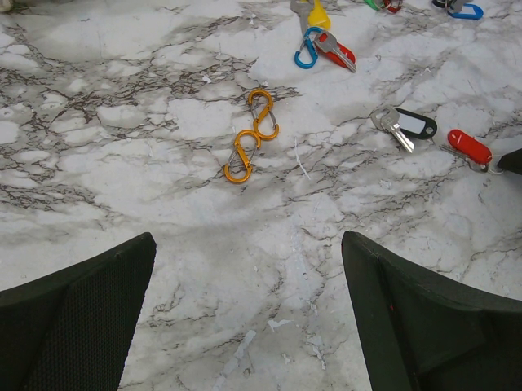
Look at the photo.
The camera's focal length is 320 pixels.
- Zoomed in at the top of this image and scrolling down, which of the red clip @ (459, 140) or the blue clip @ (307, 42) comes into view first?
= the blue clip
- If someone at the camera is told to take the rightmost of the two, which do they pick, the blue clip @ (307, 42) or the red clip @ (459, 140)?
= the red clip
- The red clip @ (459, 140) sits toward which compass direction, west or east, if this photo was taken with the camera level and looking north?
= east
